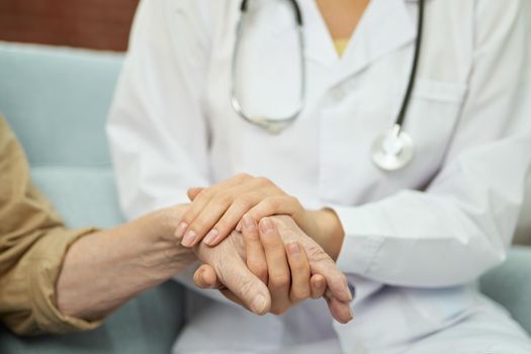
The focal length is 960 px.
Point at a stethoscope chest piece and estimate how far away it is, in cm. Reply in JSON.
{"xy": [392, 150], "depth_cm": 98.7}
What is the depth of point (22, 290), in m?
0.911
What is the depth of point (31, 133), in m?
1.143
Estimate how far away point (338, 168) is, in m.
0.997
